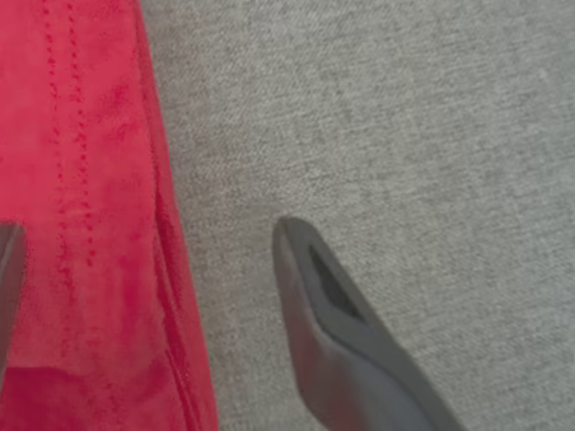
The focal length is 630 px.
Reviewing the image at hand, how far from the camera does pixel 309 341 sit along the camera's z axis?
9.0 cm

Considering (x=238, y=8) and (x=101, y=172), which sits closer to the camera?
(x=101, y=172)

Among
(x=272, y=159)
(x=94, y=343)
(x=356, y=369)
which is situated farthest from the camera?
(x=272, y=159)

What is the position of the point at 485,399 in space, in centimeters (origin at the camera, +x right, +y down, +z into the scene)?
(4.0, 3.8, 13.6)

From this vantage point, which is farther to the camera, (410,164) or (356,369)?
(410,164)

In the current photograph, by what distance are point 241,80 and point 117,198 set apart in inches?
1.58

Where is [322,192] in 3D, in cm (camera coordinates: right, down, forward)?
(0.7, -0.5, 13.6)

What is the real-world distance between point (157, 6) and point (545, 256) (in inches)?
3.91

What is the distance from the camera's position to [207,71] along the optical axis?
13.5 centimetres

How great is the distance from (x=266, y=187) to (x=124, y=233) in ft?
0.110

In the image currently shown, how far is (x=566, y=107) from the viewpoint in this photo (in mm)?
150

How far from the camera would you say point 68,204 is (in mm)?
114

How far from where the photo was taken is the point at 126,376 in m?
0.116

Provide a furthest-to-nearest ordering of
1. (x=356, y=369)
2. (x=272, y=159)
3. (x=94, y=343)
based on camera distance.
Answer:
(x=272, y=159), (x=94, y=343), (x=356, y=369)

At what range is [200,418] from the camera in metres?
0.121

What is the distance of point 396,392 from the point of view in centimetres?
7.8

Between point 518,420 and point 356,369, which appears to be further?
point 518,420

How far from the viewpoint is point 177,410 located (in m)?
0.119

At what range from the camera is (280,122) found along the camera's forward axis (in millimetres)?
137

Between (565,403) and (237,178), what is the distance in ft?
0.269

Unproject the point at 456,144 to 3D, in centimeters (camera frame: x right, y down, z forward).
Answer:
(3.6, -1.6, 14.4)

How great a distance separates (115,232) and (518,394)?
8.9 centimetres

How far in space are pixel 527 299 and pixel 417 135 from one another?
4.1cm
